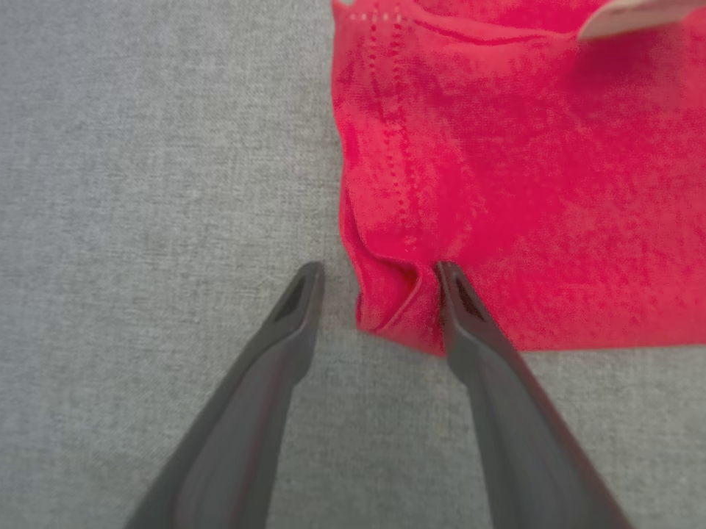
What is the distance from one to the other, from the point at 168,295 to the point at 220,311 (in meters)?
0.017

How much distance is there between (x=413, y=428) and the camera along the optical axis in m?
0.094

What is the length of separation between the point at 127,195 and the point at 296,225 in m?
0.057

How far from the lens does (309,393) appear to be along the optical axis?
9.8cm

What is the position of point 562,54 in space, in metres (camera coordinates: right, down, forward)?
(0.060, -0.060, 0.097)

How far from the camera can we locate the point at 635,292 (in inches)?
3.55

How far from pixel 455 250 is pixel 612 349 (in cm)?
4.7

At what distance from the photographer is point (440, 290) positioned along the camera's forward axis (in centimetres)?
9.4

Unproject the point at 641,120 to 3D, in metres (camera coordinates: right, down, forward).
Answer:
(0.081, -0.041, 0.094)

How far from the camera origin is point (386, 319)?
0.095 metres

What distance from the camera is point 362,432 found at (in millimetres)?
96

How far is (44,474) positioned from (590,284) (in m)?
0.168

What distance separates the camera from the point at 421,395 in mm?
94

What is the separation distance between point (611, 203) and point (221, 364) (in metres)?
0.117

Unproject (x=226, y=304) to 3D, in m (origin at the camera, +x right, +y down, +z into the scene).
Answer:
(-0.036, 0.011, 0.105)

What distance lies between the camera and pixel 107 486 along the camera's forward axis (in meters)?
0.105

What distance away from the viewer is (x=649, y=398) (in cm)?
8.6

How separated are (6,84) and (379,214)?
0.156 m

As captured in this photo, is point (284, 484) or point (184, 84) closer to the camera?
point (284, 484)
